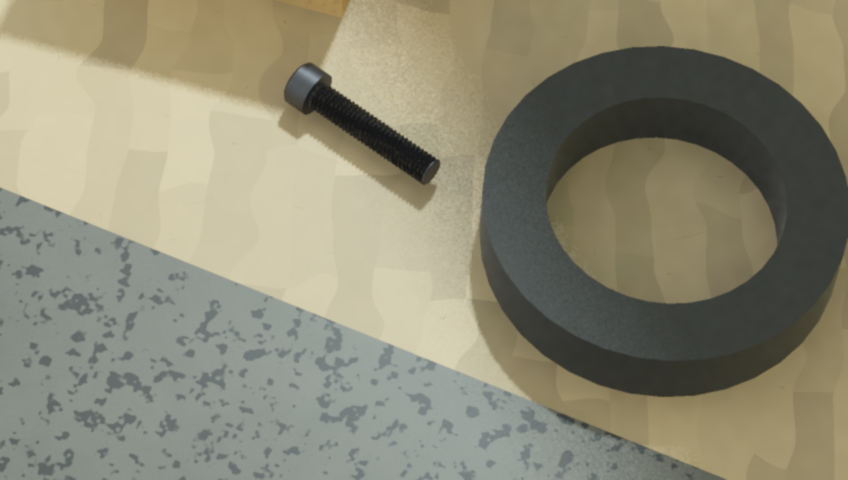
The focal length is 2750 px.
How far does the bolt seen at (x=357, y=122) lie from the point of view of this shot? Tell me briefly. Roughly 89.0 cm.
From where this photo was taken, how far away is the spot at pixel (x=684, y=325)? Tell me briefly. It's about 84.1 cm away.
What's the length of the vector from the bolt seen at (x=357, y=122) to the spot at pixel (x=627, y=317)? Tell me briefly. Looks like 11.5 cm.
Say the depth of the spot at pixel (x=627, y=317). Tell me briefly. The depth is 84.2 cm.
